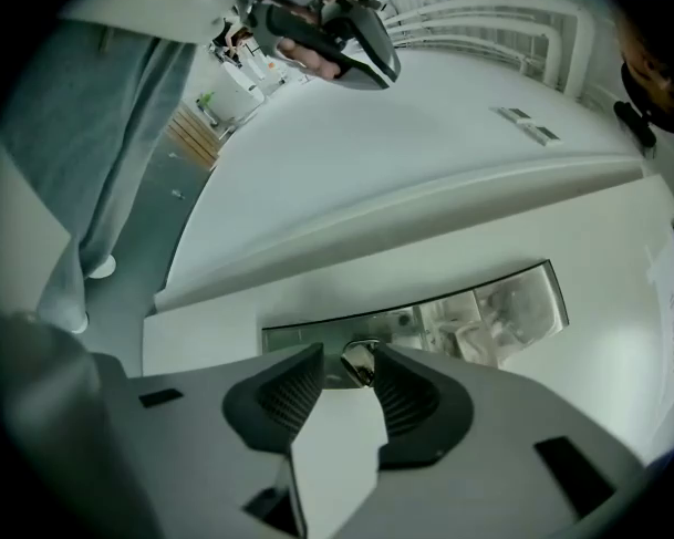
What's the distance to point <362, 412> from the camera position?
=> 5.6 in.
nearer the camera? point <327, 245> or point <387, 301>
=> Point <387, 301>.
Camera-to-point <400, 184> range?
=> 10.3 in.
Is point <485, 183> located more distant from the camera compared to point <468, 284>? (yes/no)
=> Yes.
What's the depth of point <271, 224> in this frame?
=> 14.4 in.
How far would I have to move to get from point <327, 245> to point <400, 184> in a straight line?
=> 6.6 in.
